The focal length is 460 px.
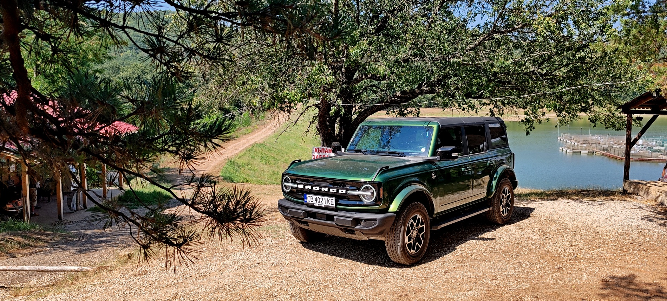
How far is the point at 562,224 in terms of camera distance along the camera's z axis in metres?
8.36

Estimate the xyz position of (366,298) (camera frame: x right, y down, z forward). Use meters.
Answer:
(0.35, 1.59, 4.96)

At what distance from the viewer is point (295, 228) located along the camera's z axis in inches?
273

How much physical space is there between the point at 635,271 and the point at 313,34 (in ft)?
17.3

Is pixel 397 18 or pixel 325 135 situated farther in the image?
pixel 325 135

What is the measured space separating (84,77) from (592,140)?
69.4m

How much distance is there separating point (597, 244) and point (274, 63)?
319 inches

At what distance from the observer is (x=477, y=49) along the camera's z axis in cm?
1179

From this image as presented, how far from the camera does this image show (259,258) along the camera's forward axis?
6477 millimetres

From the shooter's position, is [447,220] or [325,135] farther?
[325,135]

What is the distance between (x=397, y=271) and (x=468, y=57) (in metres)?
7.19

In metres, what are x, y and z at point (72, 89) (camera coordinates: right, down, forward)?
(-1.70, -0.39, 2.99)

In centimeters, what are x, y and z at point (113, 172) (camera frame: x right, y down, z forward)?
(-189, 19, 393)

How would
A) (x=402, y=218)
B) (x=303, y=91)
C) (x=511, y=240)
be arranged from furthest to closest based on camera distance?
(x=303, y=91)
(x=511, y=240)
(x=402, y=218)

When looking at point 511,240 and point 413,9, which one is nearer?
point 511,240

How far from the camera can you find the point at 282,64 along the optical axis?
11648 mm

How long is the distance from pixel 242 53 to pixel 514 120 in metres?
8.80

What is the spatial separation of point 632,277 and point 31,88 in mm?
6329

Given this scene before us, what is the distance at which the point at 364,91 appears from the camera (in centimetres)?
1389

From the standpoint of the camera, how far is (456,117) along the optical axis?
290 inches

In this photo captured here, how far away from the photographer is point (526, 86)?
12344 mm

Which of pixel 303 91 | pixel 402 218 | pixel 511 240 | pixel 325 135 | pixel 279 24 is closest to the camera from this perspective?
pixel 279 24

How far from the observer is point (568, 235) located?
7551mm
